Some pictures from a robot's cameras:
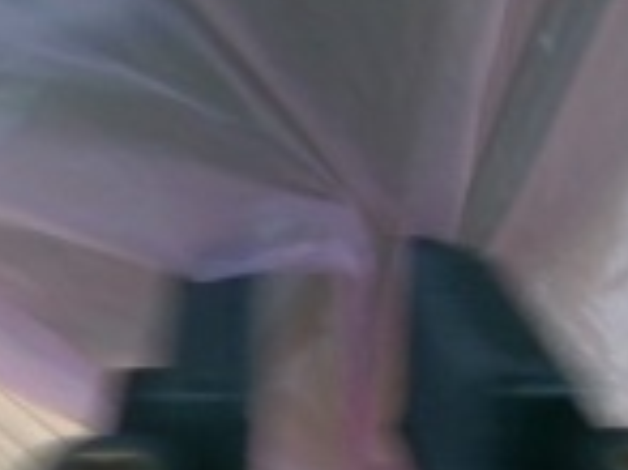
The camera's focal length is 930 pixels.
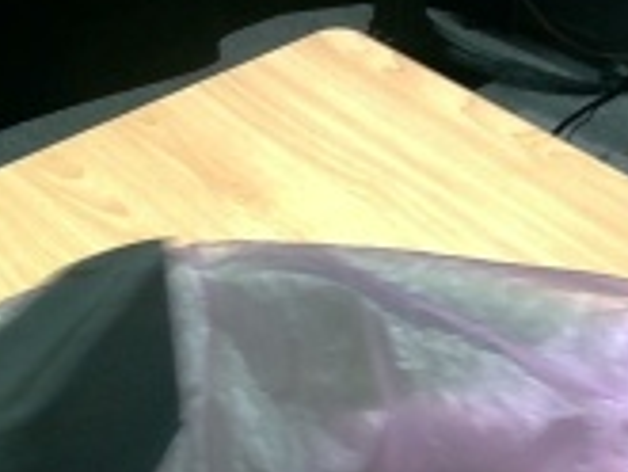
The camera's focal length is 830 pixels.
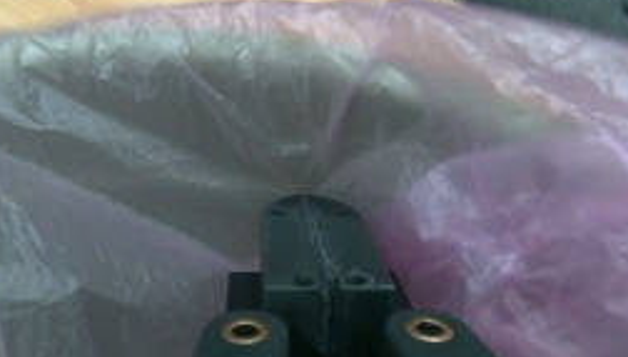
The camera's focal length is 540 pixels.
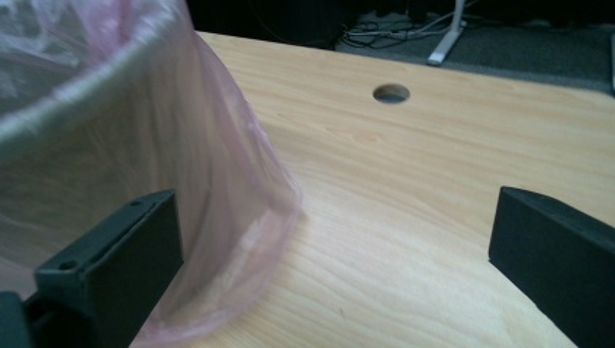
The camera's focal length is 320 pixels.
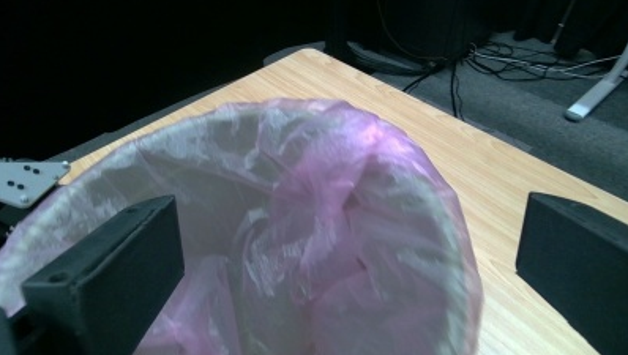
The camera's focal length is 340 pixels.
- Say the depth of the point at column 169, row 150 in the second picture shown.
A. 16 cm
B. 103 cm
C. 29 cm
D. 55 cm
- D. 55 cm
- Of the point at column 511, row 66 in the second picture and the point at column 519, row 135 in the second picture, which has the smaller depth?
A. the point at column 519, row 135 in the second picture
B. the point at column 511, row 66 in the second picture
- A. the point at column 519, row 135 in the second picture
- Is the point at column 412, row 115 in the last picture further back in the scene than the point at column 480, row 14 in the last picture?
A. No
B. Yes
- A. No
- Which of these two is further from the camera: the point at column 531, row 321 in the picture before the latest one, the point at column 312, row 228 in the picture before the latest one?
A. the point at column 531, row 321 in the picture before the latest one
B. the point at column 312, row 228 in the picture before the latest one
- B. the point at column 312, row 228 in the picture before the latest one
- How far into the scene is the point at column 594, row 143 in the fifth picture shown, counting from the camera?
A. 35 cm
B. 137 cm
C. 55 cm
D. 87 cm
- B. 137 cm
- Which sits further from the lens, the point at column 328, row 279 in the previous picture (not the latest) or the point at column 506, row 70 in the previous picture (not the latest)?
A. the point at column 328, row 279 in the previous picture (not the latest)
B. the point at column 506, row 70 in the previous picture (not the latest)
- B. the point at column 506, row 70 in the previous picture (not the latest)
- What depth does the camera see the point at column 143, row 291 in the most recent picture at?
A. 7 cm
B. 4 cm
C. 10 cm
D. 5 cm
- A. 7 cm
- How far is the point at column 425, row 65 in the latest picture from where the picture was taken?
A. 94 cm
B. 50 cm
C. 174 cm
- C. 174 cm
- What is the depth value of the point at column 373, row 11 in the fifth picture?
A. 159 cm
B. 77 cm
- A. 159 cm
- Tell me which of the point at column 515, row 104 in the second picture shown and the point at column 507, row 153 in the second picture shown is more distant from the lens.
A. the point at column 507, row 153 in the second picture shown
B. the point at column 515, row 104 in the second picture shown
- B. the point at column 515, row 104 in the second picture shown
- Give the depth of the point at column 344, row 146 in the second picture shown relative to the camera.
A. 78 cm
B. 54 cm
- B. 54 cm
